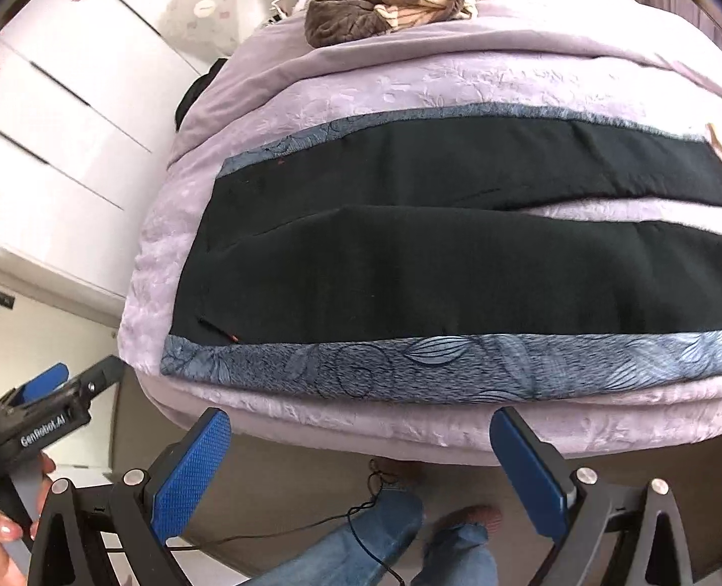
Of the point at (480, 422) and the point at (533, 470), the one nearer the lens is the point at (533, 470).
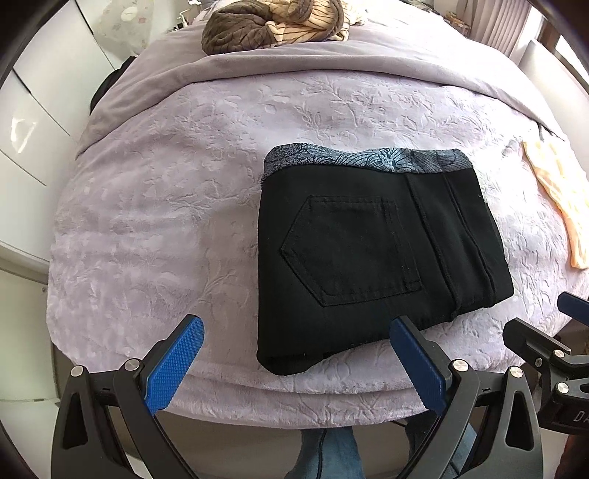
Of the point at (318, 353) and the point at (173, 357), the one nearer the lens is the point at (173, 357).
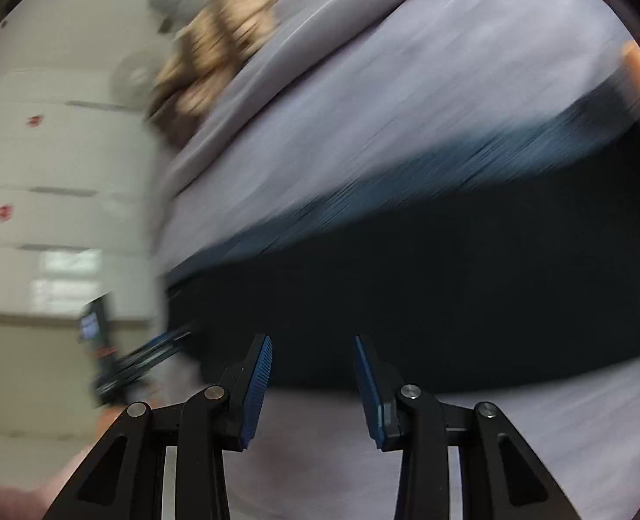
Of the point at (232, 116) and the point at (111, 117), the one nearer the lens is the point at (232, 116).
